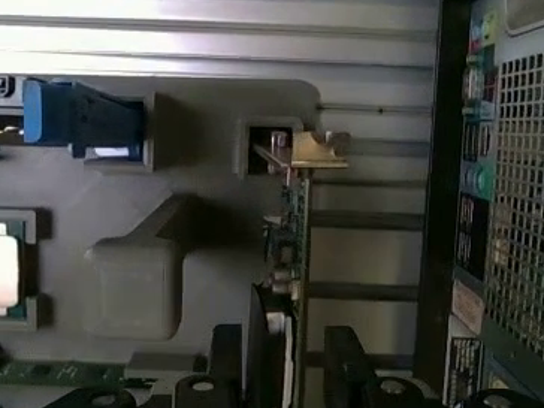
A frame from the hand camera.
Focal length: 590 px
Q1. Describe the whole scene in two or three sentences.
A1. Dark gripper fingers at the bottom of the view hold an upright circuit board over a grey tray with shaped recesses. A blue connector sits in the tray at the upper left, and parts of other electronic items show along the left and bottom edges. On the right is what looks like the back of a computer, with a metal grille and colourful ports, and ridged metal runs behind the tray.

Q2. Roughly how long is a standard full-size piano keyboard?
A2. About 1.2 metres

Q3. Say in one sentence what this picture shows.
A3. A robot's gripper holds a circuit board with a metal bracket above a grey tray with shaped recesses, next to what looks like a computer case.

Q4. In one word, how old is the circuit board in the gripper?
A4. Unknown

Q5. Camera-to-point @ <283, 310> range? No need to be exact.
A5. Approx. 25 cm.

